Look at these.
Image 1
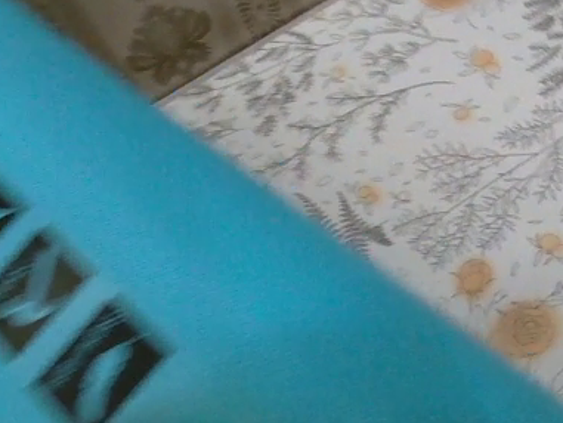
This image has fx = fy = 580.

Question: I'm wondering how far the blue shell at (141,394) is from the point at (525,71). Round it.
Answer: approximately 0.34 metres

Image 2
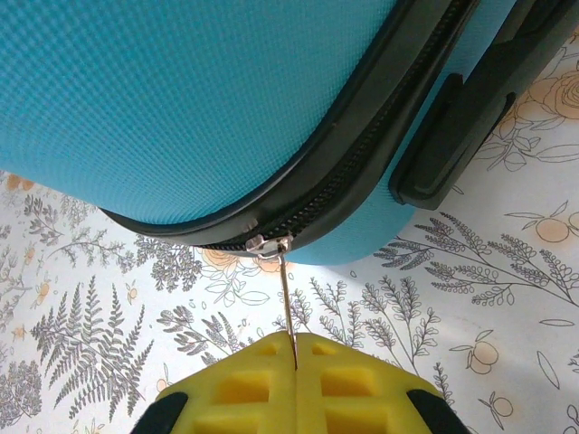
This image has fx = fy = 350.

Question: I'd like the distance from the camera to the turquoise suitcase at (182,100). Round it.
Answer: approximately 0.06 metres

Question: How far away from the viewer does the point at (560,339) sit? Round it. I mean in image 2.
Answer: approximately 0.14 metres

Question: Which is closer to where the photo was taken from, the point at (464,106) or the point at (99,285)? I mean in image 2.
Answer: the point at (464,106)

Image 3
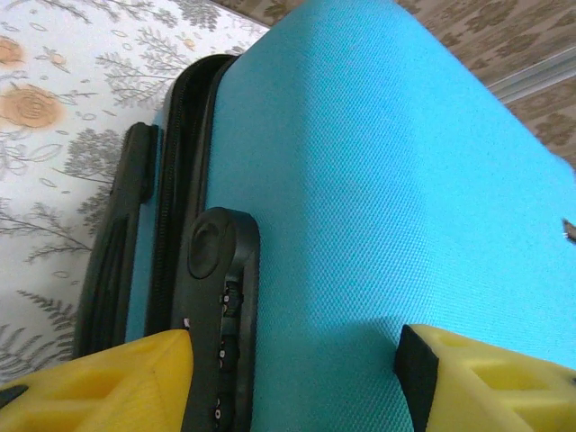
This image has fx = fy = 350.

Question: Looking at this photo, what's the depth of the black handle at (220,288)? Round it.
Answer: approximately 0.11 metres

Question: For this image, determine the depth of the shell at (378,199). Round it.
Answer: approximately 0.12 metres

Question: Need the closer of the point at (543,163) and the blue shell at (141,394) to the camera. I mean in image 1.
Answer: the blue shell at (141,394)

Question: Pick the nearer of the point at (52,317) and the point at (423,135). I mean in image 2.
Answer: the point at (423,135)

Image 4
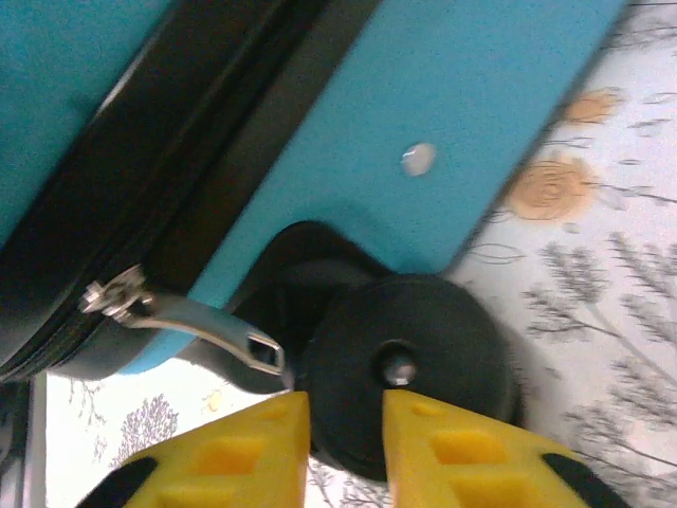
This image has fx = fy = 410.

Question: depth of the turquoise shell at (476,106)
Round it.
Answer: approximately 0.13 metres

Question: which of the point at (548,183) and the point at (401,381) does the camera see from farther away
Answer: the point at (548,183)

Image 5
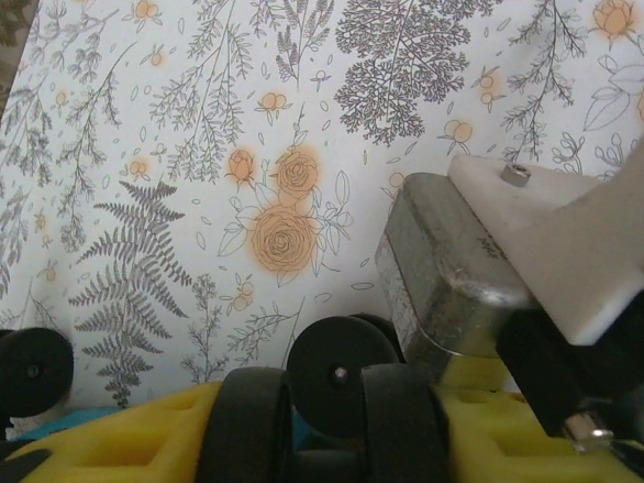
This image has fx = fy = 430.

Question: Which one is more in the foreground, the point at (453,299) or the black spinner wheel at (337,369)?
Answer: the point at (453,299)

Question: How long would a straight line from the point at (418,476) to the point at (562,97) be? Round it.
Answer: approximately 0.23 metres

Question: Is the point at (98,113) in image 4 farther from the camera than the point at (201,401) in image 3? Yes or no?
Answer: no

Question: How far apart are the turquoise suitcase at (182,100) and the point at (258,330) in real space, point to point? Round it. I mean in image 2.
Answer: approximately 0.17 metres

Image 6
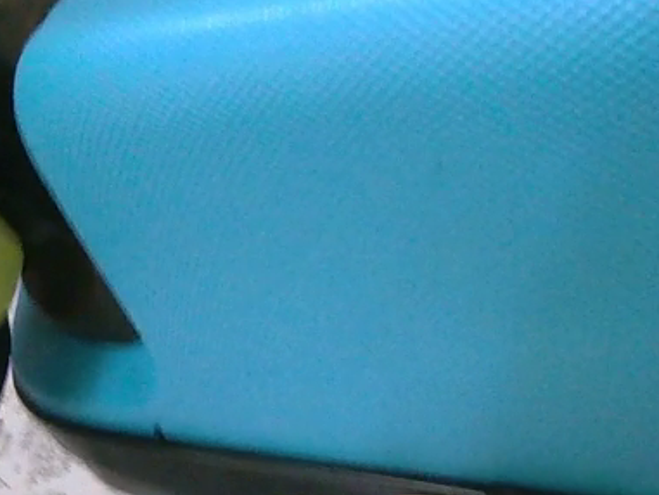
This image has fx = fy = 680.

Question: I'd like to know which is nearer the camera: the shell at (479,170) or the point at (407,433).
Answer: the shell at (479,170)

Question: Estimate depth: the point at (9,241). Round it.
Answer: approximately 0.13 metres

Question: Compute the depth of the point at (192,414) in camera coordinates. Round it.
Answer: approximately 0.13 metres

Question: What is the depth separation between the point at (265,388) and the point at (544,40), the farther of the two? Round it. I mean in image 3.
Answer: approximately 0.50 metres

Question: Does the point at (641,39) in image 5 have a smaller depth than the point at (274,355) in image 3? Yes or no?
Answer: no

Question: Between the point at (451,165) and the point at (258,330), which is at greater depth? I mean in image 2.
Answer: the point at (258,330)

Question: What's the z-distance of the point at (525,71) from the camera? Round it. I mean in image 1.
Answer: approximately 0.38 metres

